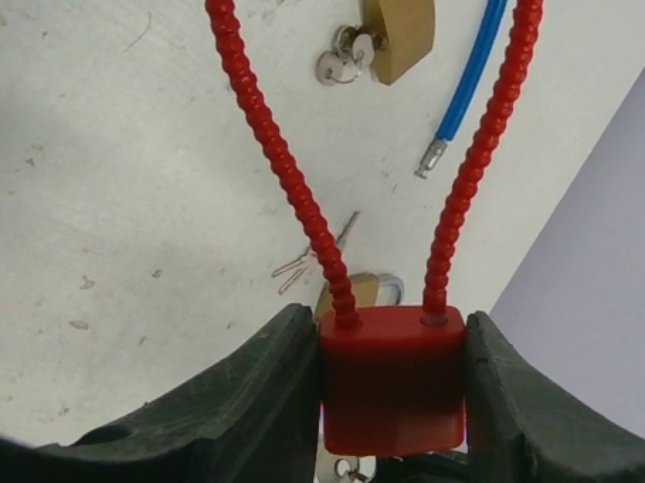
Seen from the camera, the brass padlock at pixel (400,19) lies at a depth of 0.350 m.
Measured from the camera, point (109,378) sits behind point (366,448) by 0.216 m.
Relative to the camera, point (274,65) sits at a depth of 0.329 m.
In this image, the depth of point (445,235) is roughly 0.131 m.
